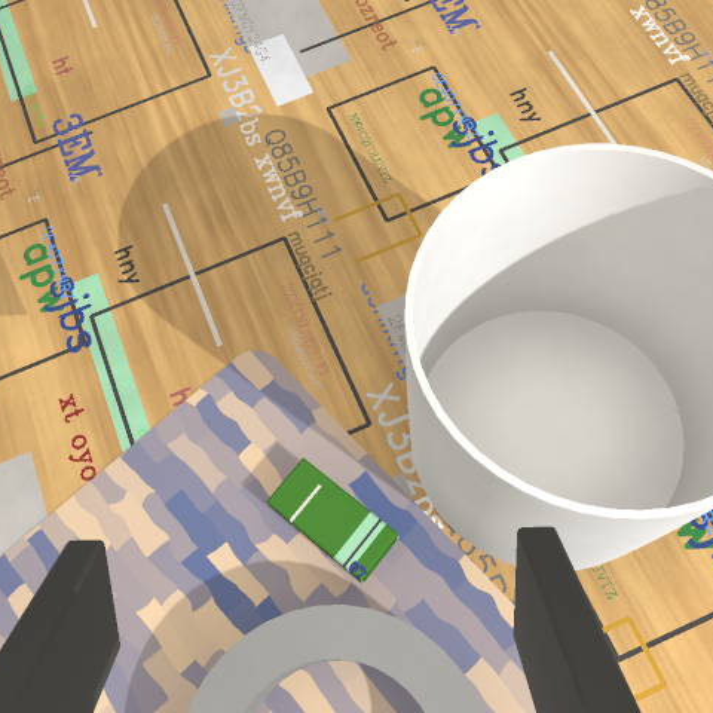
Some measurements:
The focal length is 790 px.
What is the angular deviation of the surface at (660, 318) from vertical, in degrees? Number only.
1

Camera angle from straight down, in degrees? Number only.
23

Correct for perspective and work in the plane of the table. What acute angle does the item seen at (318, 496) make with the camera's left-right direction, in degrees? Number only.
39

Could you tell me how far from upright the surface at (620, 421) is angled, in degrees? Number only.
90

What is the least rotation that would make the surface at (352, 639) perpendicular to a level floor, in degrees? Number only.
90

